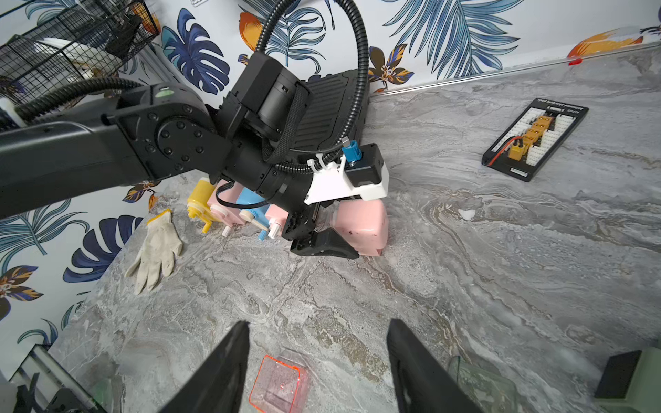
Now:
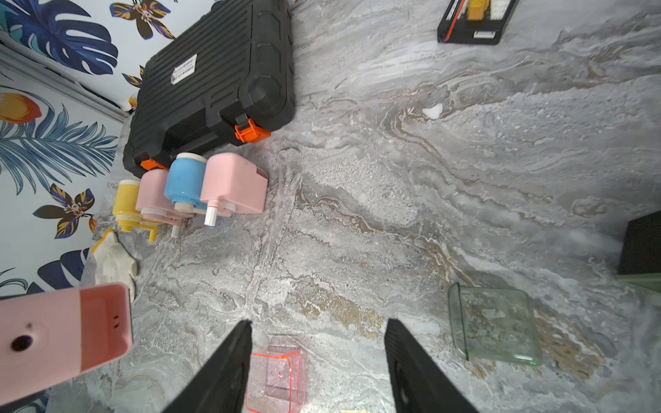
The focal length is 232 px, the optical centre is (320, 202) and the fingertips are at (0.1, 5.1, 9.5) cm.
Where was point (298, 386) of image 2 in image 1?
[296, 402]
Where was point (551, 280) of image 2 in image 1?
[539, 384]
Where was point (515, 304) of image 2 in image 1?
[504, 394]
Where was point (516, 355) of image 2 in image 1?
out of view
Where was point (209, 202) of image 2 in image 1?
[274, 220]
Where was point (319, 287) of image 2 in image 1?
[337, 321]
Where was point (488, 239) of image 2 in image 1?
[491, 331]
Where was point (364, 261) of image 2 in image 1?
[381, 312]
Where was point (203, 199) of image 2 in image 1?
[268, 215]
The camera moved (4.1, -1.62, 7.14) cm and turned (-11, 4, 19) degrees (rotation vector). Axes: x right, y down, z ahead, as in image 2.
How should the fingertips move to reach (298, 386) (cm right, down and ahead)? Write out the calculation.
Match in image 1: (296, 402)
Lens distortion: small
With the camera's turn undone = (296, 402) rotated by (11, -4, -19) degrees = (335, 335)
Parallax in y = 335 - 386 = -51 px
Pixels from centre = 335 - 202 = 133 px
Depth = (focal length · move down - pixels from centre · move ahead) / parallax = (232 · (-1.62) - 133 · 7.14) / (-51) = (-375.84 - 949.62) / (-51) = -1325.46 / (-51) = 26.0 cm
Right of the camera ≈ -2.5 cm
Down from the camera ≈ 19.3 cm
From the fingertips = (right, down, depth) - fingertips = (-2.5, 19.3, 26.0) - (0.1, 5.1, 9.5) = (-2.6, 14.2, 16.5) cm
If I closed now, would that point be between the fingertips? no
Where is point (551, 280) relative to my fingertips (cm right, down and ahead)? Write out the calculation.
Match in image 1: (539, 384)
Lens distortion: small, but non-square pixels can throw off triangulation
Estimated depth ≈ 19.1 cm
Right of the camera ≈ 19.1 cm
Down from the camera ≈ 6.1 cm
From the fingertips = (right, down, depth) - fingertips = (19.1, 6.1, 19.1) - (0.1, 5.1, 9.5) = (19.0, 1.0, 9.6) cm
If I closed now, would that point be between the fingertips? no
